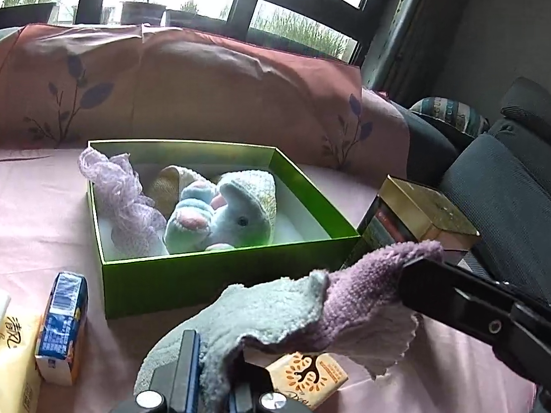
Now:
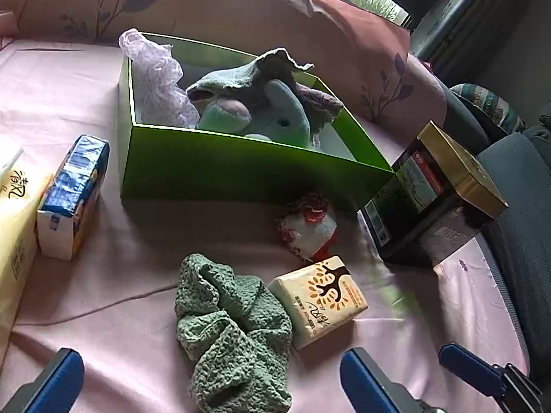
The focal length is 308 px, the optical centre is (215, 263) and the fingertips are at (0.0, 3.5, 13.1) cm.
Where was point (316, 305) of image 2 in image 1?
[296, 392]
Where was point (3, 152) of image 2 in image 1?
out of view
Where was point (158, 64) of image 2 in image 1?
[117, 187]
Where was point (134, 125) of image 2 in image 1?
[104, 263]
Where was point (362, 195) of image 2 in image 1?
[333, 264]
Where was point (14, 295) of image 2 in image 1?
out of view
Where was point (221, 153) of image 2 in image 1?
[188, 270]
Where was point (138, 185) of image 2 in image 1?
[118, 309]
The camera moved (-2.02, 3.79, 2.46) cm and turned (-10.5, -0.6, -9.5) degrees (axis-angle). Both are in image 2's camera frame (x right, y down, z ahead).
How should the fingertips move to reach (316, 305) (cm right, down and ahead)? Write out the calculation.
Match in image 1: (296, 392)
Lens distortion: significant, but it mostly cancels in the depth
Corrected for the turn = (296, 392) rotated by (10.5, 0.6, 9.5) degrees = (278, 341)
Shift in x = 278 - 316 = -38 px
Pixels from centre = 278 - 215 = 63 px
Depth = (focal length * move right - pixels from centre * move ahead) / shift = (308 * (-2.02) - 63 * 2.46) / (-38) = (-622.16 - 154.98) / (-38) = -777.14 / (-38) = 20.5 cm
Right of the camera ~ 7.0 cm
Down from the camera ~ 2.9 cm
From the fingertips = (right, down, depth) - fingertips = (7.0, 2.9, 20.5) - (0.0, 3.5, 13.1) = (7.0, -0.6, 7.4) cm
Between the fingers? no
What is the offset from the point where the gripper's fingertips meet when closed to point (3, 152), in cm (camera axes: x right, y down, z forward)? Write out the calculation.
Match in image 1: out of view, so can't triangulate
Depth ~ 14.2 cm
Right of the camera ~ -12.6 cm
Down from the camera ~ -6.6 cm
From the fingertips = (right, down, depth) - fingertips = (-12.6, -6.6, 14.2) - (0.0, 3.5, 13.1) = (-12.6, -10.1, 1.1) cm
Between the fingers? no
